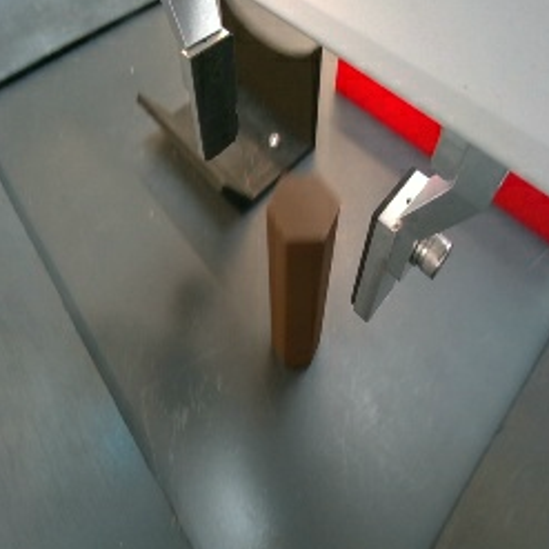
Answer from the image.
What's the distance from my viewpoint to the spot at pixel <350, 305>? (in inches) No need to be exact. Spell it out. Ten inches
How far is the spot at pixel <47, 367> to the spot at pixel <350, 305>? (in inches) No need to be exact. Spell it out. Eight inches
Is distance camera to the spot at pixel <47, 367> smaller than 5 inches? Nope
